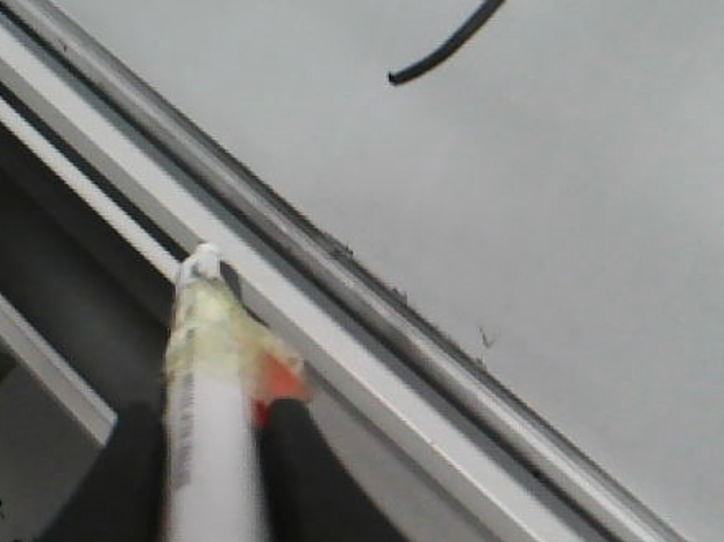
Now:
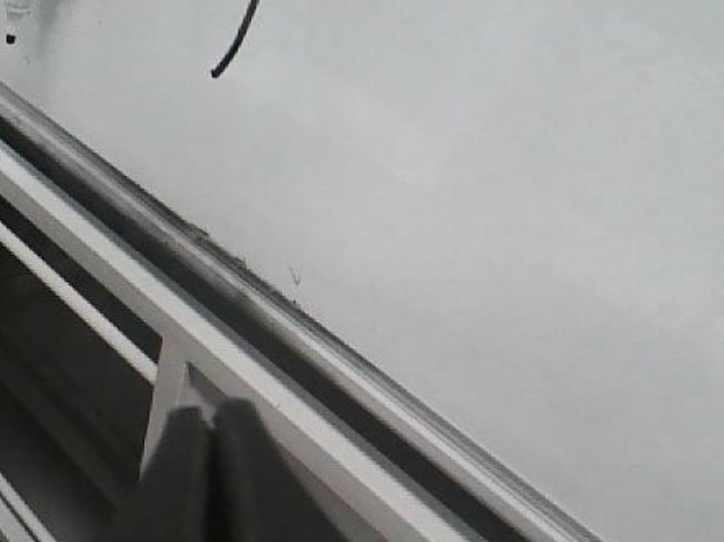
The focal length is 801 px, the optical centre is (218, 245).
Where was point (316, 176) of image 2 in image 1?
[549, 250]
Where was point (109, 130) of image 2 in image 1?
[205, 94]
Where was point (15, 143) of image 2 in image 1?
[58, 63]
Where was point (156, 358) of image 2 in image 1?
hidden
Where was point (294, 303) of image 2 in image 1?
[479, 362]
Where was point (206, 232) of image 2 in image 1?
[347, 248]
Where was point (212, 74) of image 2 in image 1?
[390, 79]
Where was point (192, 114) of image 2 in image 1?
[347, 117]
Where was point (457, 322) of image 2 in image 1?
out of view
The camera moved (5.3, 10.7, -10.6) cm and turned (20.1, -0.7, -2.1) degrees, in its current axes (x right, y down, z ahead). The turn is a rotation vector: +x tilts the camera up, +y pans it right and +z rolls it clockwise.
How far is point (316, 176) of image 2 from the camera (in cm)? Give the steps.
Match in image 1: (549, 250)
Lens distortion: small
With the camera's turn undone = (549, 250) rotated by (-20.1, 0.7, 2.1) degrees = (579, 558)
Disparity in y = 558 − 176 = 382 px
Pixels from centre = 558 − 245 = 313 px
Depth = (focal length × move down − pixels from centre × move ahead) ÷ disparity = (801 × 10.7 − 313 × (-10.6)) ÷ 382 = (8570.7 − (-3317.8)) ÷ 382 = 11888.5 ÷ 382 = 31.1 cm
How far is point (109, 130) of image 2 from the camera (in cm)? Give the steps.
Match in image 1: (205, 94)
Lens distortion: small
With the camera's turn undone = (205, 94) rotated by (-20.1, 0.7, 2.1) degrees = (215, 378)
Disparity in y = 378 − 130 = 248 px
Pixels from centre = 378 − 245 = 133 px
Depth = (focal length × move down − pixels from centre × move ahead) ÷ disparity = (801 × 10.7 − 133 × (-10.6)) ÷ 248 = (8570.7 − (-1409.8)) ÷ 248 = 9980.5 ÷ 248 = 40.2 cm
